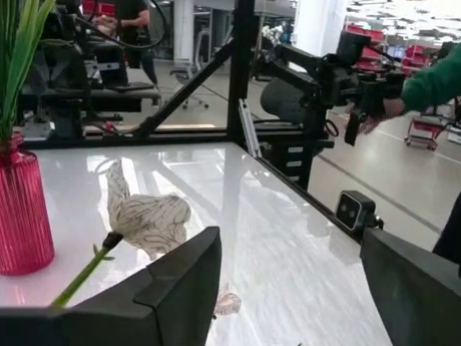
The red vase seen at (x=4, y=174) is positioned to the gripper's left.
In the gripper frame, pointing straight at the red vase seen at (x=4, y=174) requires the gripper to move down.
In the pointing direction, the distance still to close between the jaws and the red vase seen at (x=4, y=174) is 18 cm.
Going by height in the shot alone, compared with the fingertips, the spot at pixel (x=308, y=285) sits lower.
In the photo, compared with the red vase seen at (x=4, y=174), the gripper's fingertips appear lower.
